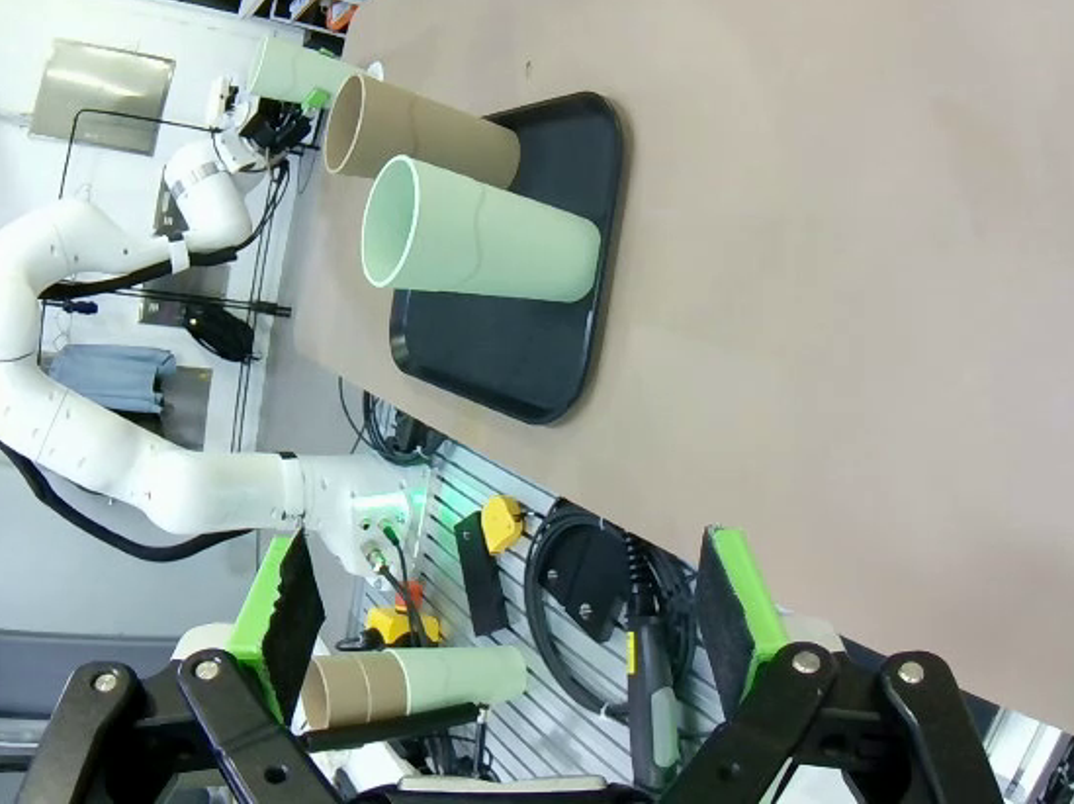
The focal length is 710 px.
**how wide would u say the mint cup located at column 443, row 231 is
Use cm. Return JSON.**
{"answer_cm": 7.2}

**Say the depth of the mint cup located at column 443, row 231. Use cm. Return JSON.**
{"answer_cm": 42.9}

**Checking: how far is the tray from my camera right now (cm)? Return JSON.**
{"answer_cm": 59.3}

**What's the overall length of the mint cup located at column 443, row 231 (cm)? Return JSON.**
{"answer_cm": 16.9}

